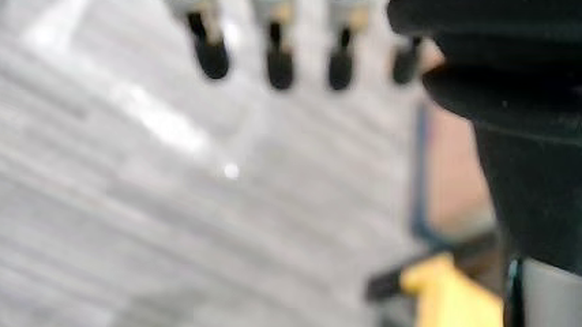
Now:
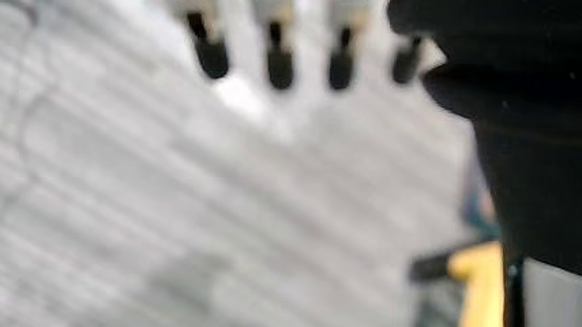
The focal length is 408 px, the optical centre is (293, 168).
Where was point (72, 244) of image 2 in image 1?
[5, 308]
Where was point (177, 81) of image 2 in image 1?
[111, 123]
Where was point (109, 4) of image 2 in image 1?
[33, 51]
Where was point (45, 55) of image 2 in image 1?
out of view
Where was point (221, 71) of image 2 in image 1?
on the gripper
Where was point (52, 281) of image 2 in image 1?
out of view
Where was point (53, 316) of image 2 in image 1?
out of view
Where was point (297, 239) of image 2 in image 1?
[249, 272]
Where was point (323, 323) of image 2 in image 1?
out of view
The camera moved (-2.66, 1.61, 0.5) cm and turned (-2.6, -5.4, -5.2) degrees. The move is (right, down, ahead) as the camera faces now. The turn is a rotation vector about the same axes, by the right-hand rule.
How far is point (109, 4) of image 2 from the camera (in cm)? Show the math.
Same point in image 1: (33, 51)
Lens distortion: small
With the camera's turn undone = (33, 51) rotated by (2.6, 5.4, 5.2) degrees = (93, 17)
Parallax in x = 93 - 109 = -16 px
Pixels from centre = 93 - 293 = -200 px
Depth = (focal length × move right - pixels from centre × move ahead) / parallax = (408 × (-2.66) - (-200) × 0.5) / (-16) = (-1085.28 - (-100)) / (-16) = -985.28 / (-16) = 61.6 cm
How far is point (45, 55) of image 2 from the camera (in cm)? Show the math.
Same point in image 1: out of view, so can't triangulate
Depth by eye ≈ 54.5 cm
